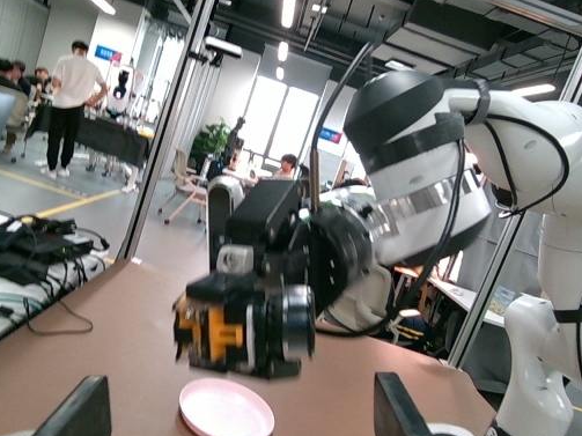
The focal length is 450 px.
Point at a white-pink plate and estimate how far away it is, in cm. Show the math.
Location: (219, 409)
Opposite edges: (180, 396), (272, 431)
Size in pixels = sqrt((272 - 180)^2 + (431 - 396)^2) = 98 px
Actual size: about 18.8 cm
Distance from the camera = focal length * actual size / size in pixels = 450 * 18.8 / 98 = 86.3 cm
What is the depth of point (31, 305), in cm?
103.5
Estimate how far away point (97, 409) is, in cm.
14.1
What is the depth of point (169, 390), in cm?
90.3
